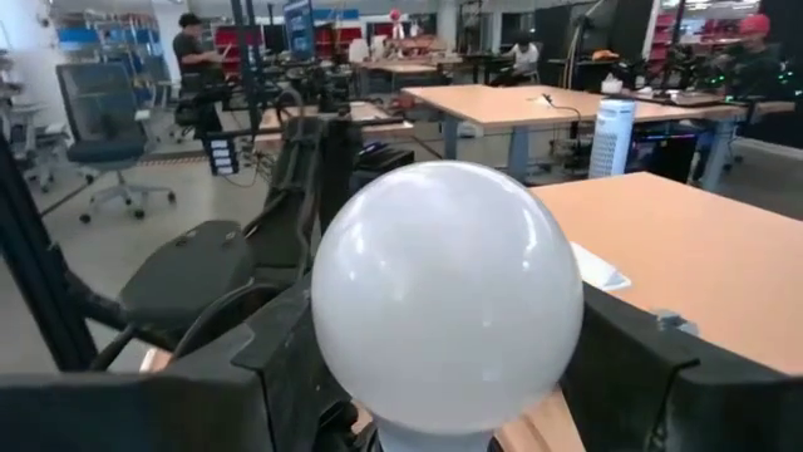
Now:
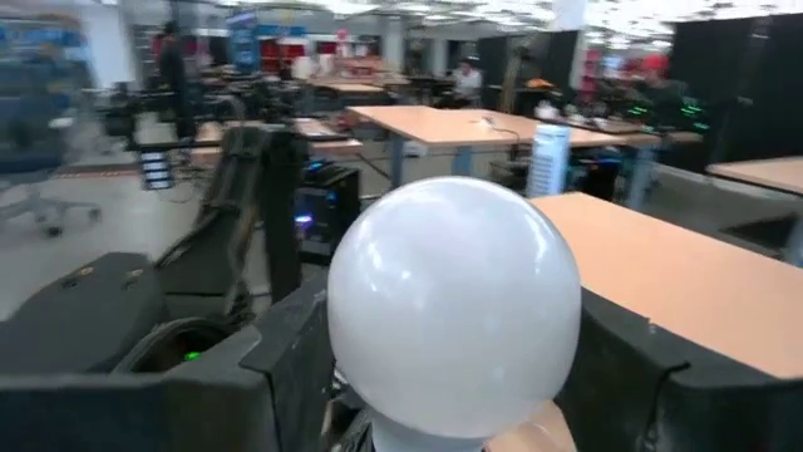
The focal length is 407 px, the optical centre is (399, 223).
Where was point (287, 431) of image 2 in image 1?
on the gripper
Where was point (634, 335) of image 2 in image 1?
on the gripper
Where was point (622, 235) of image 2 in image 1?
[689, 218]
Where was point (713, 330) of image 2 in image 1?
[789, 322]
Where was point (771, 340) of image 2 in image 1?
out of view
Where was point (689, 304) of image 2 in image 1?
[762, 293]
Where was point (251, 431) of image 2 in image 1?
on the gripper
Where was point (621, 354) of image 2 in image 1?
on the gripper
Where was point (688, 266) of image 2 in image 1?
[764, 252]
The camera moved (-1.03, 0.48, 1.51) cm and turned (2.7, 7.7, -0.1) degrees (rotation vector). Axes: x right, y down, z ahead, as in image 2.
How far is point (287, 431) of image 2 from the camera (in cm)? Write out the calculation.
Match in image 1: it moves with the camera, so can't triangulate
Estimated depth: about 6.3 cm
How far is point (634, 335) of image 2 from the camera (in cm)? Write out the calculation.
Match in image 1: it moves with the camera, so can't triangulate
Estimated depth: about 6.7 cm
